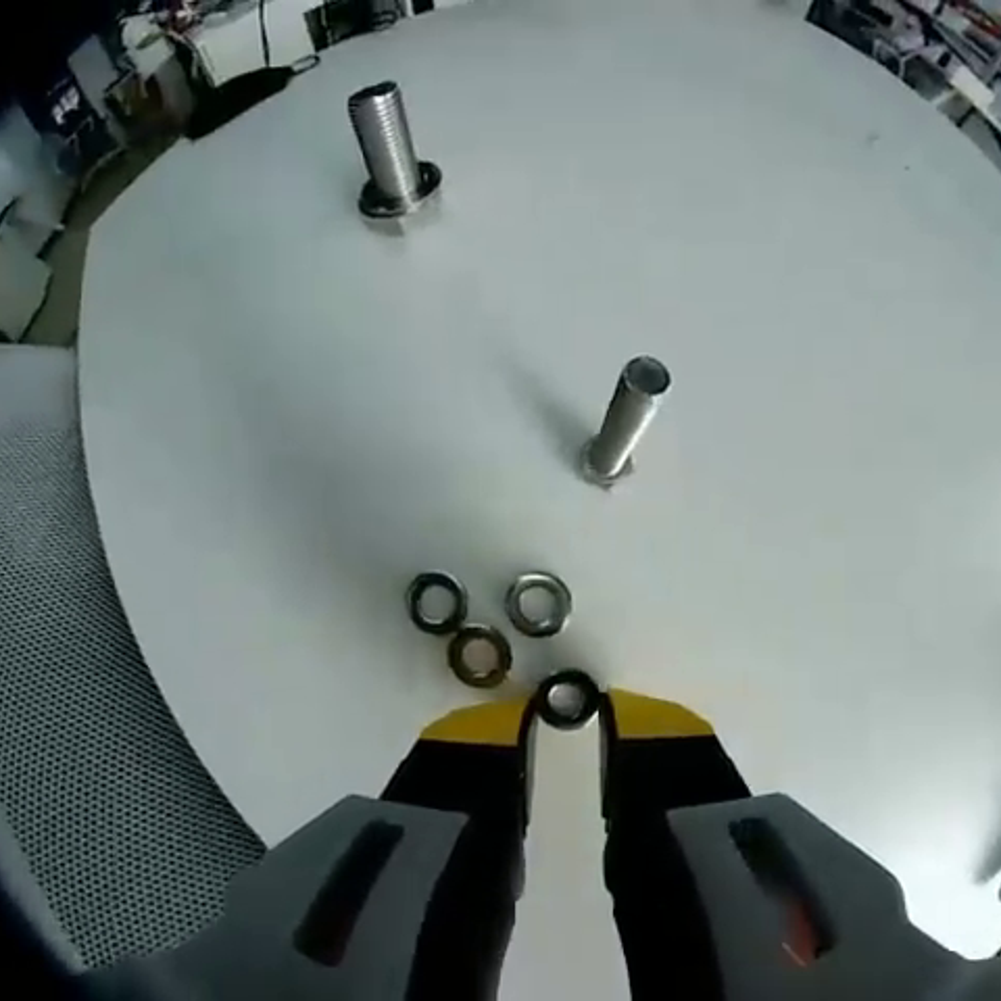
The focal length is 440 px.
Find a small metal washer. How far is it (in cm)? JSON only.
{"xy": [530, 582], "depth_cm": 12.7}
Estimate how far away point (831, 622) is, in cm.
12.8
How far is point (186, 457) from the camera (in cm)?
13.2
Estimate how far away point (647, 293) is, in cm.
14.9
